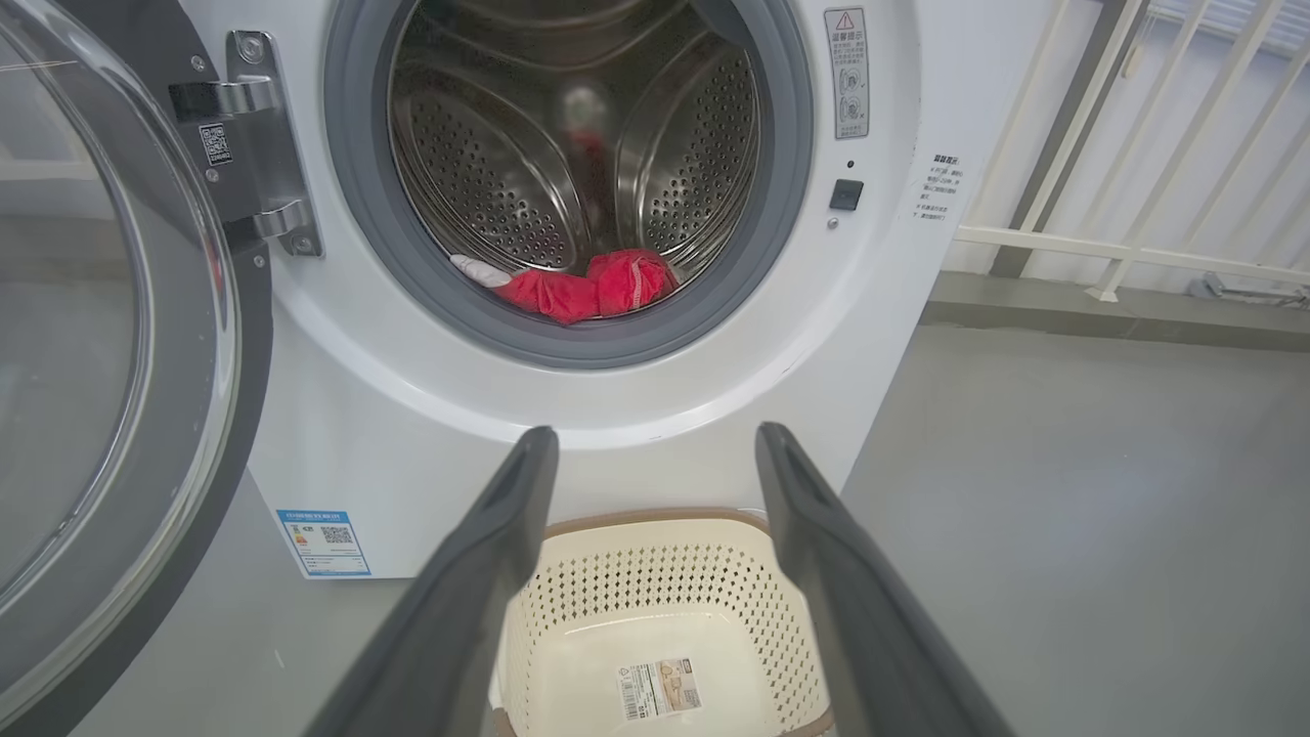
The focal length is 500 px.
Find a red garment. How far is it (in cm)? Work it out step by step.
Pixel: (629, 272)
Opposite edges: (597, 289), (666, 265)
Apparent span = sqrt((666 - 597)**2 + (289 - 265)**2) = 73 px
True span ~ 7.1 cm
Distance from the camera = focal length * true span / apparent span = 500 * 7.1 / 73 = 48.6 cm
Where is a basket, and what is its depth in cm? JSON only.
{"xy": [657, 638], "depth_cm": 56.2}
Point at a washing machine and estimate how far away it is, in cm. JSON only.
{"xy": [270, 152], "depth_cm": 31.0}
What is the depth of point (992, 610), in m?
0.645
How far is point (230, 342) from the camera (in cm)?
21.5
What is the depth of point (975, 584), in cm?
67.8
